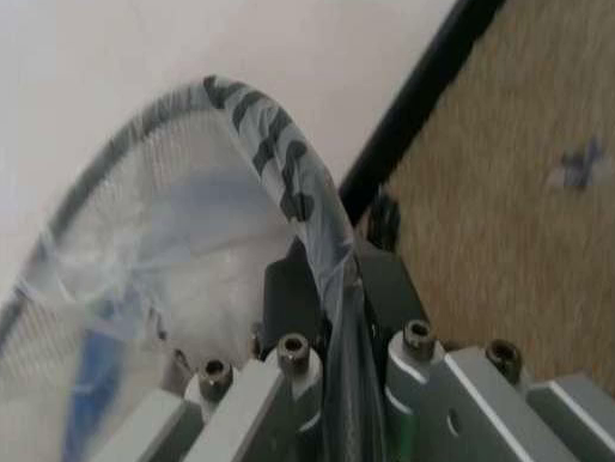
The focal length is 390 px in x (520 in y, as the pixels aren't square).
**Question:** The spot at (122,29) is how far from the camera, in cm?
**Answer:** The spot at (122,29) appears at a camera distance of 30.0cm.

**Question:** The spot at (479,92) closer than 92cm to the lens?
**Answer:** yes

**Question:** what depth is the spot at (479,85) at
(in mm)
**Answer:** Relative to the camera, the spot at (479,85) sits at a depth of 420mm.

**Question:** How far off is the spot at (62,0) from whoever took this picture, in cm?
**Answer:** The distance between the lens and the spot at (62,0) is 27.5cm.

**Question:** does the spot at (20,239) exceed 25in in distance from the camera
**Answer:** no

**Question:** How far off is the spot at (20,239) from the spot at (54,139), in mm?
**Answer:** A straight line from the spot at (54,139) to the spot at (20,239) would be 87mm long.

